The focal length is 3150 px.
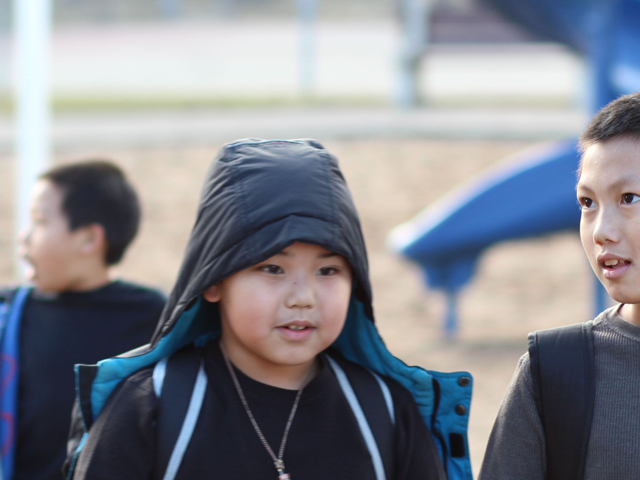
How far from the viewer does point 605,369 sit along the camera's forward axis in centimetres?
471

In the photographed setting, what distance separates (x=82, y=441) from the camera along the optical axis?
5.00m

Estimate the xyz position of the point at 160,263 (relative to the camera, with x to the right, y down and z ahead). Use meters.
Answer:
(-1.35, 0.20, 26.60)

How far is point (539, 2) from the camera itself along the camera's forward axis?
79.2 ft

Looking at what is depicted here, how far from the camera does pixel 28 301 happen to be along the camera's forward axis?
7.19m

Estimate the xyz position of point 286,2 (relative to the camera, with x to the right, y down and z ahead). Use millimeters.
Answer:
(-761, -5303, 70527)

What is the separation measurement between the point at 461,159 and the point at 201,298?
29.3 metres

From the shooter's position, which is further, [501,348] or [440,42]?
[440,42]

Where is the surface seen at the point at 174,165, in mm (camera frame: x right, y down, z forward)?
(-1580, -808, 34233)

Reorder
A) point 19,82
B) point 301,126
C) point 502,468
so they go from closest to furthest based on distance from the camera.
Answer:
1. point 502,468
2. point 19,82
3. point 301,126

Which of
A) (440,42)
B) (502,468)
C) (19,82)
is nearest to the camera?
(502,468)

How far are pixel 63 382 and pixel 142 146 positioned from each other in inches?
1168

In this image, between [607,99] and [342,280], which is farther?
[607,99]

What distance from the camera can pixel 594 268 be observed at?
16.0 ft

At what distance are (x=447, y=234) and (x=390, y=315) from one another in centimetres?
244

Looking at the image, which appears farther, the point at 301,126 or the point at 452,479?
the point at 301,126

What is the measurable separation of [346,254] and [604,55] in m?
17.3

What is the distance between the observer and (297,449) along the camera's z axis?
4860 millimetres

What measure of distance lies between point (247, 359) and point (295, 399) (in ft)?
0.38

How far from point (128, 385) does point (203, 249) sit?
0.81ft

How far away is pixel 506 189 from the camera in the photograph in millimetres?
21329

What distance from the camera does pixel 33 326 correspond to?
7.08 m

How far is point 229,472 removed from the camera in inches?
188
